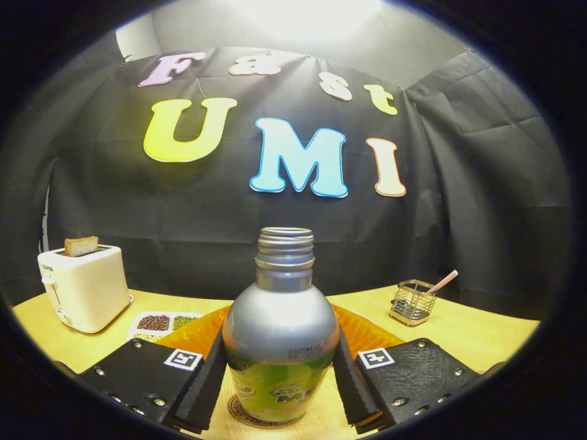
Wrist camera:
* **farthest of the orange ribbed dish seen at <189, 335> and pixel <327, 169>:** pixel <327, 169>
* **the silver metal bottle seen at <282, 330> depth value:** 80 mm
* **pixel <334, 289> compared to pixel <420, 152>, nearer:** pixel <334, 289>
